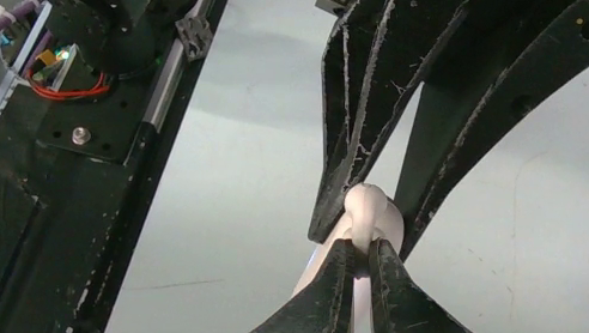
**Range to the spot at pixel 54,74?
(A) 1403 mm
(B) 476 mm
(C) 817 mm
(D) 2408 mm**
B

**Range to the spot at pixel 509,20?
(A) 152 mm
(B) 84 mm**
A

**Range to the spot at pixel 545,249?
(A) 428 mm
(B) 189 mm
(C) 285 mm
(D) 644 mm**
A

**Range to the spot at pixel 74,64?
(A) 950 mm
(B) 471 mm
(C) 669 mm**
B

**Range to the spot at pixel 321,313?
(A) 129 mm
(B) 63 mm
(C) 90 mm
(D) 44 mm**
C

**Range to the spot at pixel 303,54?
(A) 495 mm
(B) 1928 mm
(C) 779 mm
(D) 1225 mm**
A

